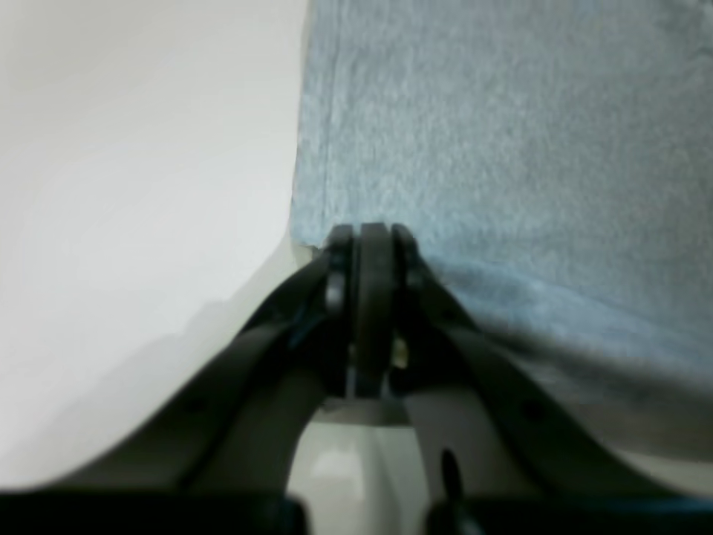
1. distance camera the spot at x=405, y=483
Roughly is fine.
214 millimeters
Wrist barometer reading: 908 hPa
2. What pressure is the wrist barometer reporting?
908 hPa
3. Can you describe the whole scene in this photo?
A dark gripper reaches in from the bottom of the view, with its fingertips at the edge of a blue-grey cloth. The cloth covers much of the right side and lies on a plain, pale surface. A soft shadow falls on the surface to the left of the gripper.
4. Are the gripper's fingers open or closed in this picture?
Closed, or nearly so
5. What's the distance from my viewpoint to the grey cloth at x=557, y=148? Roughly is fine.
298 millimeters
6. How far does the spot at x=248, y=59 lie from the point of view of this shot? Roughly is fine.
226 millimeters
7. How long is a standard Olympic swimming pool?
A standard Olympic swimming pool is 50 metres long.
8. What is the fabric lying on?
A pale, plain surface
